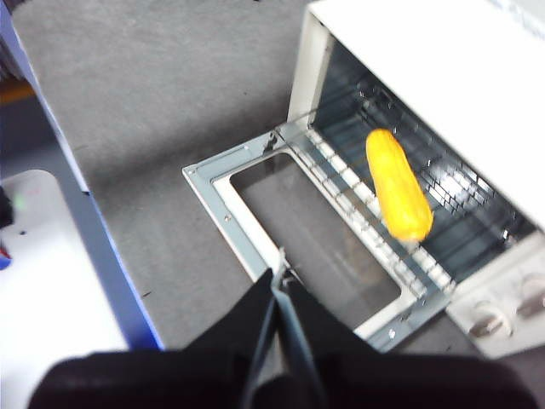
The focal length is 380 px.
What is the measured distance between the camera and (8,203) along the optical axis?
1.435 feet

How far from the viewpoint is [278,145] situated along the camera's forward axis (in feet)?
1.744

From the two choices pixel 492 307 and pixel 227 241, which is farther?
pixel 227 241

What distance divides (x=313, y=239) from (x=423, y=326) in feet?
0.517

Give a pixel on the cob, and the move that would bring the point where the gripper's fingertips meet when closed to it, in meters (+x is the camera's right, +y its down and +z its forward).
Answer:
[398, 182], offset (0.117, -0.046, 0.246)

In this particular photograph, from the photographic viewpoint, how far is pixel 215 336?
84 mm

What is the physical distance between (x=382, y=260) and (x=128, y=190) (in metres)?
0.320

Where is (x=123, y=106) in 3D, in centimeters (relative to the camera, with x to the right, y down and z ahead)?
(-21.8, -13.6, 54.2)

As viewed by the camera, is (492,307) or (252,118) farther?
(252,118)

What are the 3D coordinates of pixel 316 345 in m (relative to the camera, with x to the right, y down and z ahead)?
(0.008, 0.030, 0.081)

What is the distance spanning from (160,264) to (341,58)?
30.4 cm

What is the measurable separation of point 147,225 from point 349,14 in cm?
31.6

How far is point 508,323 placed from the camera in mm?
338

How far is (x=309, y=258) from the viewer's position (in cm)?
45.9

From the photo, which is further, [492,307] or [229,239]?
[229,239]

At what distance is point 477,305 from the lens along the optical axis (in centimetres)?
36.4

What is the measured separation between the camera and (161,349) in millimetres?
389

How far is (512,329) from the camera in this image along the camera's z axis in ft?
1.114
